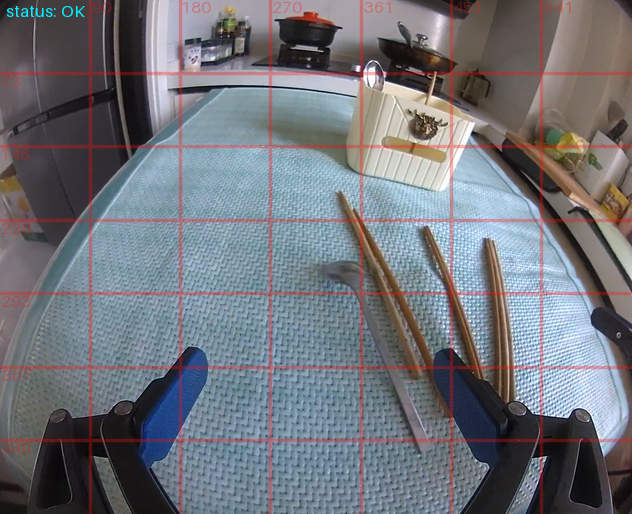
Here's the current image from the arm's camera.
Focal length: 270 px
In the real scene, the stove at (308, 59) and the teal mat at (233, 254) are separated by 88.7 cm, point to point.
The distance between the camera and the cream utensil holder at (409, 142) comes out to 32.7 cm.
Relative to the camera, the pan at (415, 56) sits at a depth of 70.7 cm.
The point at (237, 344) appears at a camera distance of 18.2 cm.
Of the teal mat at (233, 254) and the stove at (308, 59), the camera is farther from the stove.
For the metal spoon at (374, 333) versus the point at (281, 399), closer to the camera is the point at (281, 399).
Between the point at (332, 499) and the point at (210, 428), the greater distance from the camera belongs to the point at (210, 428).
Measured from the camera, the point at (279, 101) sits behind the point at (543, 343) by 36.0 cm.
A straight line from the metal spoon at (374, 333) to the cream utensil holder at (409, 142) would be 26.1 cm long.
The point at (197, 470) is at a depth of 11.5 cm.
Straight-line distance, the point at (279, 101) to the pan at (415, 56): 55.4 cm.
